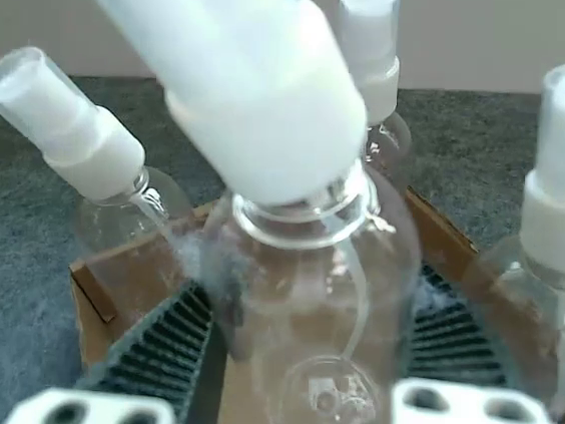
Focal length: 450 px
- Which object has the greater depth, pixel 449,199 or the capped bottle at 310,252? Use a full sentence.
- From the camera's viewpoint, the farther of pixel 449,199 and the capped bottle at 310,252 is pixel 449,199.
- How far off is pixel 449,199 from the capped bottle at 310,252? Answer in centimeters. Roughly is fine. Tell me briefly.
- Straight-line distance, the capped bottle at 310,252 to pixel 449,199: 20 centimeters.
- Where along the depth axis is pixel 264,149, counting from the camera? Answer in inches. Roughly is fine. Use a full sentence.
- Seen from the camera, pixel 264,149 lies at a depth of 3 inches.
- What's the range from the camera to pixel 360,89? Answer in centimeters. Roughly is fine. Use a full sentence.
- Pixel 360,89 lies at roughly 14 centimeters from the camera.
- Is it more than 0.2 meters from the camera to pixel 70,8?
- yep
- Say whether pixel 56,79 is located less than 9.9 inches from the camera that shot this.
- yep
